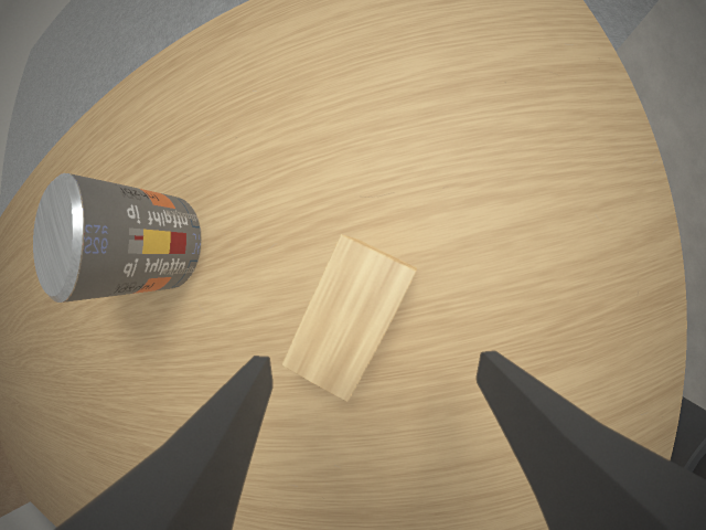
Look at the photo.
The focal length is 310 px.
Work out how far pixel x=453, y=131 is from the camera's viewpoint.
about 0.179 metres
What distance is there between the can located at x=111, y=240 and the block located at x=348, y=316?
about 0.133 metres
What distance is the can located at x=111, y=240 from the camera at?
about 0.133 metres
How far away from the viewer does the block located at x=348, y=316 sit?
about 0.150 metres
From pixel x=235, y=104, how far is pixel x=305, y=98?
about 0.059 metres
